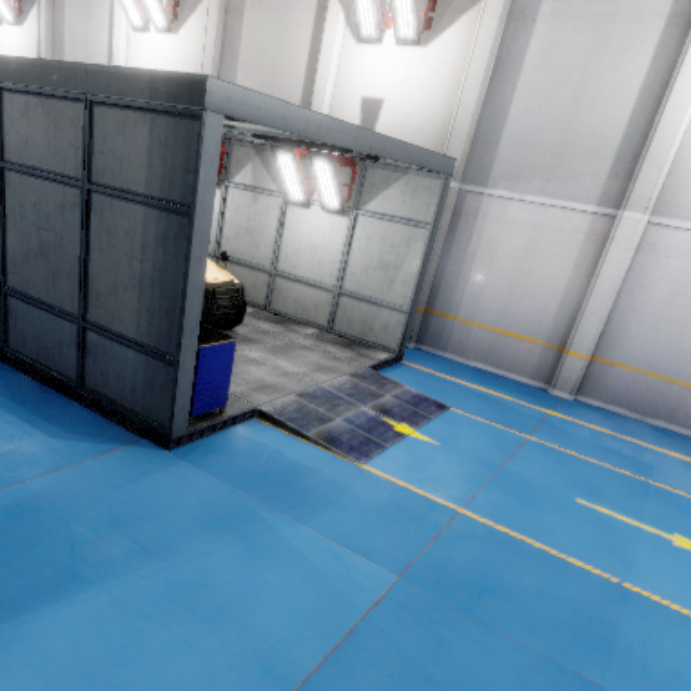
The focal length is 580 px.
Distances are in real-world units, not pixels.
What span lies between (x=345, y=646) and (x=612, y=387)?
11.1 meters

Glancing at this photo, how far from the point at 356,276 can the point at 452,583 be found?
9424 millimetres

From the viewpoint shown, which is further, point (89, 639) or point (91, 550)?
point (91, 550)

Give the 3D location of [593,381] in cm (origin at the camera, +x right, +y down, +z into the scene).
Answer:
(563, 96, 1432)

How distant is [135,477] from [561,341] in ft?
35.9

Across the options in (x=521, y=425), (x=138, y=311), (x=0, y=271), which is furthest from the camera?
(x=521, y=425)

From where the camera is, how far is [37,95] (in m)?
8.00

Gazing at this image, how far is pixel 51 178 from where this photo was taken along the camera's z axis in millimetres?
8023

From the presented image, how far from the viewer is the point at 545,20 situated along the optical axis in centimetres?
1409

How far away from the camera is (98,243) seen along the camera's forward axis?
25.7ft

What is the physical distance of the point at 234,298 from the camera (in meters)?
12.3

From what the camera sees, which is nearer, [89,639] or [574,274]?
[89,639]

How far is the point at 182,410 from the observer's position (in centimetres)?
768

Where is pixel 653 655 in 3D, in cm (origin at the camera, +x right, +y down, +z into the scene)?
(308, 315, 591)

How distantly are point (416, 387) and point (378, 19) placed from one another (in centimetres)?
886

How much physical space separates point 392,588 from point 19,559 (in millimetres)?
3773

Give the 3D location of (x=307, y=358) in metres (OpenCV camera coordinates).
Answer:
(-0.86, 0.32, 12.53)

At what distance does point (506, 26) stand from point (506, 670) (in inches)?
535

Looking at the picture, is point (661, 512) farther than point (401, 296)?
No

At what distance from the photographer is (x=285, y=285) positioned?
1564 centimetres

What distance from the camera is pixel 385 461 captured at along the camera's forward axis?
8.90 meters

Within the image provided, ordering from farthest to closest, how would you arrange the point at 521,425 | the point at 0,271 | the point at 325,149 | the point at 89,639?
the point at 521,425, the point at 325,149, the point at 0,271, the point at 89,639

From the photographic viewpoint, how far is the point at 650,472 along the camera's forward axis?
429 inches
